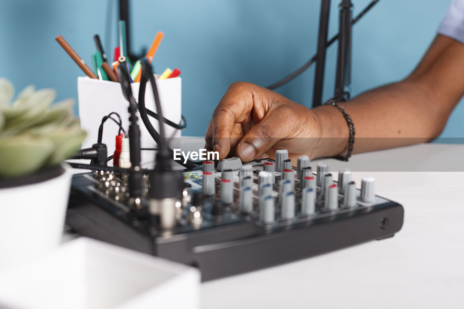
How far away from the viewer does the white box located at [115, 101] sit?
66.0 centimetres
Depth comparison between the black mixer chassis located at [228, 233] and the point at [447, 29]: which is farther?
the point at [447, 29]
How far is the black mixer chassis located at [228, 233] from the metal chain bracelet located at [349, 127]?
32.2 centimetres
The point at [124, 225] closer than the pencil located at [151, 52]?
yes
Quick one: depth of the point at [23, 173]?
39.8 centimetres
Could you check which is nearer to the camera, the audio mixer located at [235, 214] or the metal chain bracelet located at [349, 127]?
the audio mixer
